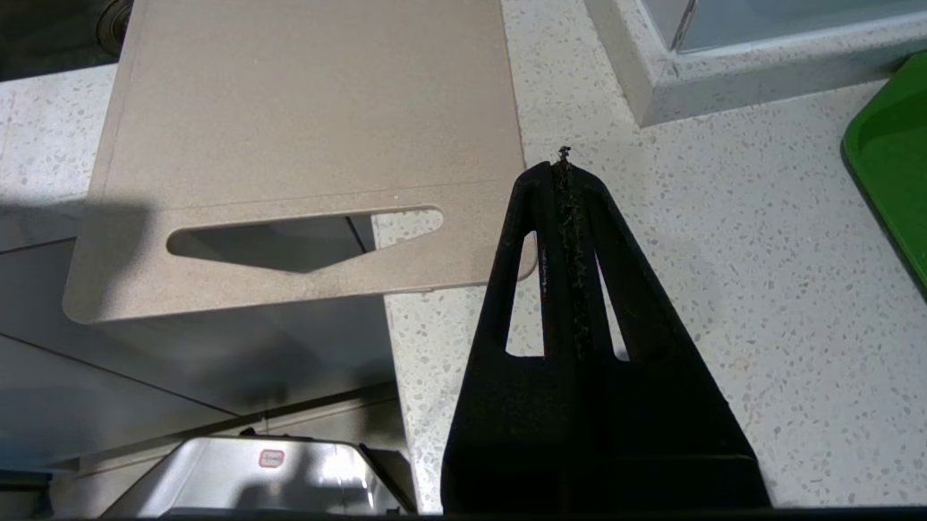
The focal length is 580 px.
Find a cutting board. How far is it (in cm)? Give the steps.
Location: (313, 74)
Edges: (110, 100), (514, 100)
Apparent size = 514 - 110 = 404 px
Actual size ~ 25.1 cm
Distance from the camera = focal length * actual size / apparent size = 580 * 25.1 / 404 = 36.0 cm
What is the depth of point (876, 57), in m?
0.351
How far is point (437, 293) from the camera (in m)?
0.306
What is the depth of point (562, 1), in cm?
40.1
